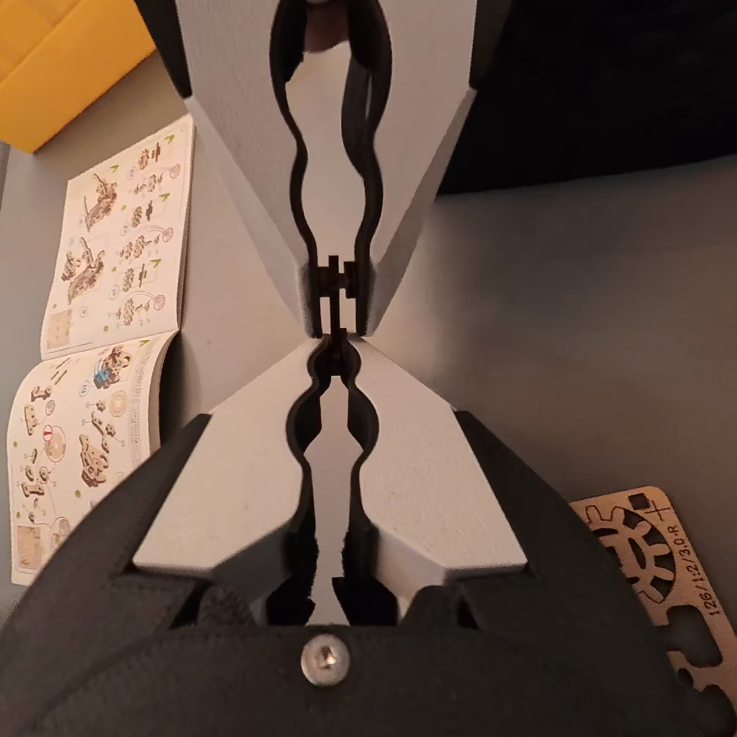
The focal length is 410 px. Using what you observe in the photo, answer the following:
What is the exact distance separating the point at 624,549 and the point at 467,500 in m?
0.086

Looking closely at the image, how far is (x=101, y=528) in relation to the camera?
0.219ft

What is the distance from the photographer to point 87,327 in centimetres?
26.7

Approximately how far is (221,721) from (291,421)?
0.182ft

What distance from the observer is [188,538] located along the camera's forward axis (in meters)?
0.066

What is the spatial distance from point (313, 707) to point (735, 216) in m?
0.176

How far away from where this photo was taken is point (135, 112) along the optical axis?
30.1cm

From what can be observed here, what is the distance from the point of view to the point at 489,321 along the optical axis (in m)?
0.164

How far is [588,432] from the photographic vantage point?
0.470 feet

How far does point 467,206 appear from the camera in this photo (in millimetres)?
178

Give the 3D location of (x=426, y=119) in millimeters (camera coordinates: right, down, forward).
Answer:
(13, -57, 97)

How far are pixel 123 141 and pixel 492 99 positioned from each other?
28.0cm

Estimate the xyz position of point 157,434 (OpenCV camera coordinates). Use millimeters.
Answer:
(-113, 36, 211)

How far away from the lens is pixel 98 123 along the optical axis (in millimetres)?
321

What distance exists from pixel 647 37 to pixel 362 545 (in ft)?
0.590

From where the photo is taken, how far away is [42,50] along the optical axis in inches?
11.17

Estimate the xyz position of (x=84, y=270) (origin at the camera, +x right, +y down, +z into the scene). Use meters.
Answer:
(-0.209, -0.071, 0.286)
